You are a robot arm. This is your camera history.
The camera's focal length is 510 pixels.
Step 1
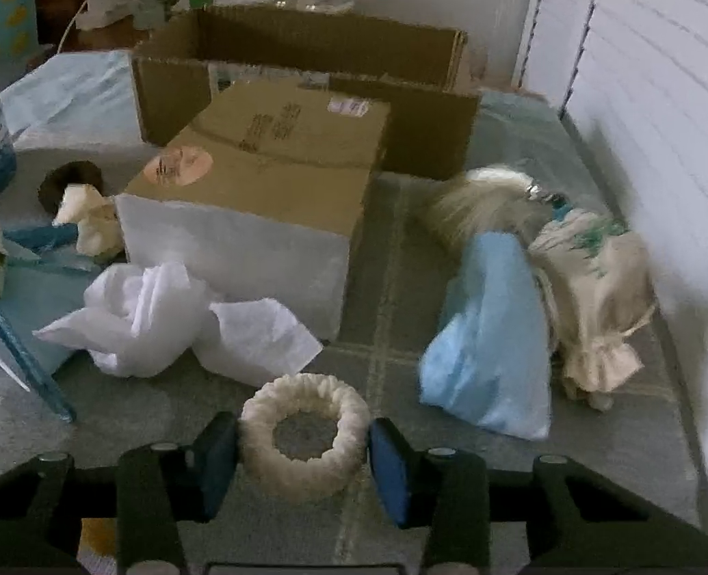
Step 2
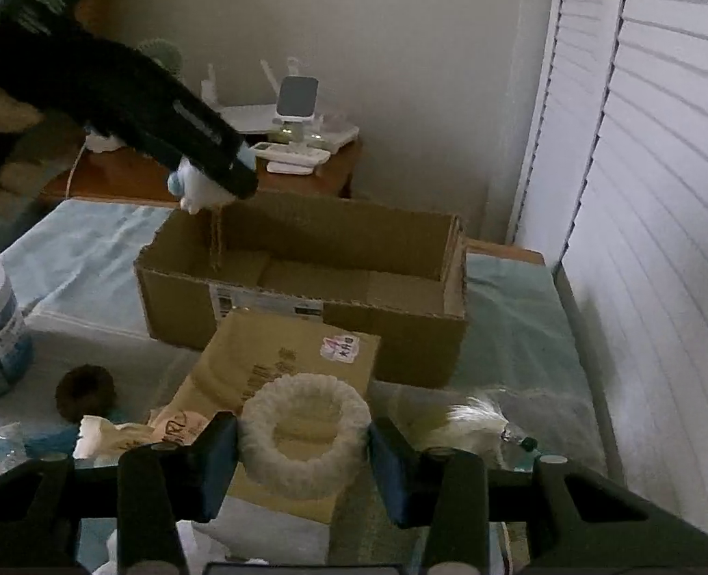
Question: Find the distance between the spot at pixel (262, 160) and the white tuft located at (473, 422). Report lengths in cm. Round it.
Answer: 67 centimeters

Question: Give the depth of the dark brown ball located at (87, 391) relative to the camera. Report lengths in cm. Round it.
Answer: 30 centimeters

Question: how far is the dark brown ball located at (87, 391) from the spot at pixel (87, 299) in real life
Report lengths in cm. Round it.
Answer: 12 centimeters

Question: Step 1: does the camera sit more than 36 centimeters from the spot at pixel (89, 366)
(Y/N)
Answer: N

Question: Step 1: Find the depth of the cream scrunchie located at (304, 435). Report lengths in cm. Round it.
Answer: 18 centimeters

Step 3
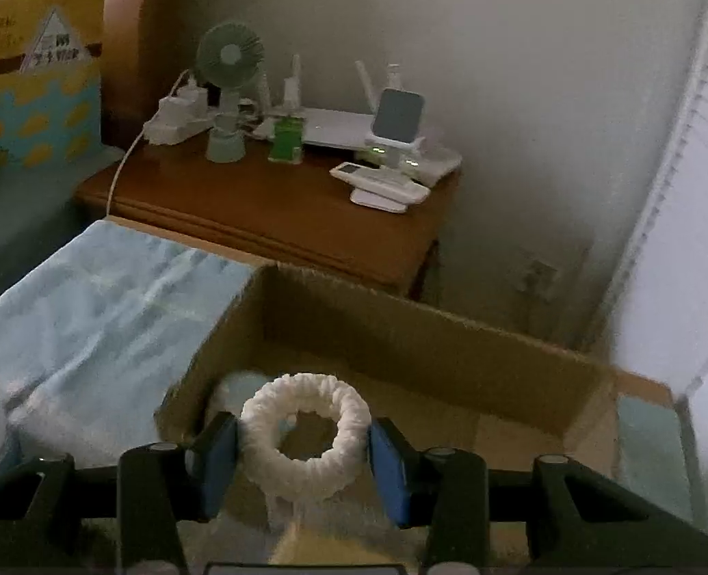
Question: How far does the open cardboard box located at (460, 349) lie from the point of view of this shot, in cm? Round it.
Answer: 30 centimeters

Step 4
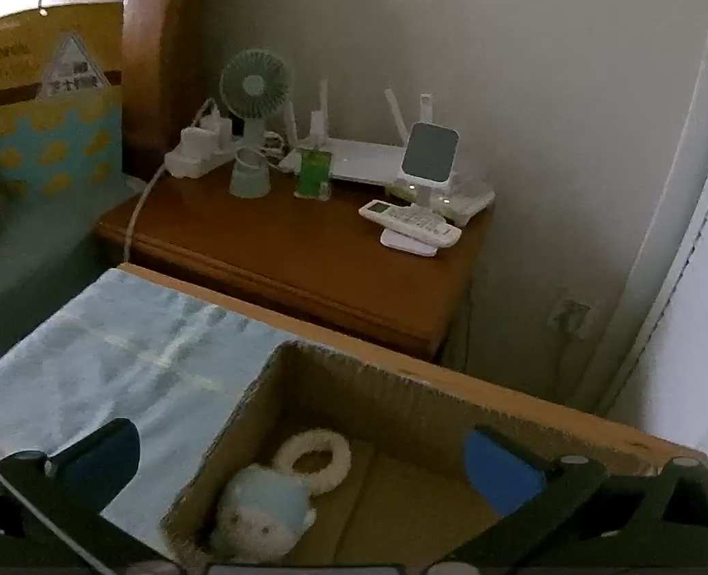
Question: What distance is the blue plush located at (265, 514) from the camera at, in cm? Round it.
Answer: 22 centimeters

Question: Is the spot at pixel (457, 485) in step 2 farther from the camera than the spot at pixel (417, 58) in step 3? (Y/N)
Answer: N

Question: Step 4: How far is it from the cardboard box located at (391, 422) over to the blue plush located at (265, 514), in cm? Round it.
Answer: 10 centimeters

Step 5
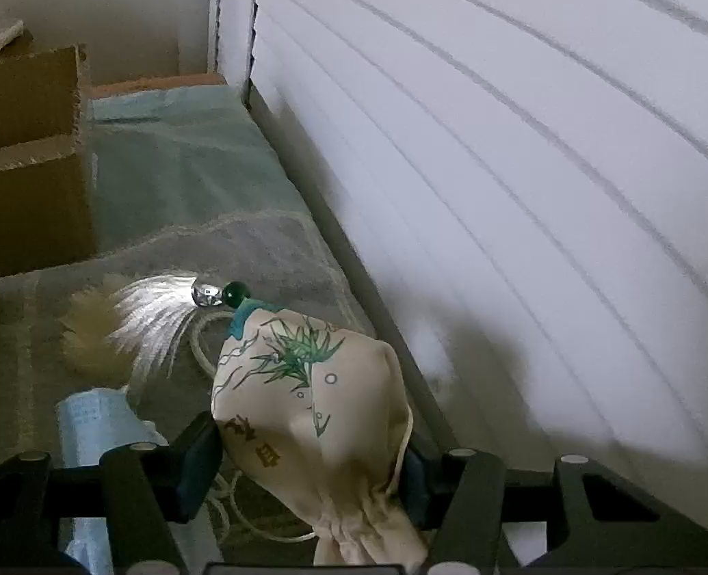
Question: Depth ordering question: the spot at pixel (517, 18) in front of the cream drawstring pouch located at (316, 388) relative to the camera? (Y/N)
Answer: N

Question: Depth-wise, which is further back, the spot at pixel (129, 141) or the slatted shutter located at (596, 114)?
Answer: the spot at pixel (129, 141)

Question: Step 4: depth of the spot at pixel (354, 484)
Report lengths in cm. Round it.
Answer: 28 centimeters

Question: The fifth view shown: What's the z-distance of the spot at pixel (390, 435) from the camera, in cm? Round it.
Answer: 11 centimeters

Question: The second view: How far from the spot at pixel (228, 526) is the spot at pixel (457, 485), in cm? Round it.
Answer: 16 centimeters

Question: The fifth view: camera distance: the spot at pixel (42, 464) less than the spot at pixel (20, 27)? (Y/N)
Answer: Y

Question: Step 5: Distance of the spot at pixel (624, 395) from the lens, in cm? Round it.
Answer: 12 centimeters

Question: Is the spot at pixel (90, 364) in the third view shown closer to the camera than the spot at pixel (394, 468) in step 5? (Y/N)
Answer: N

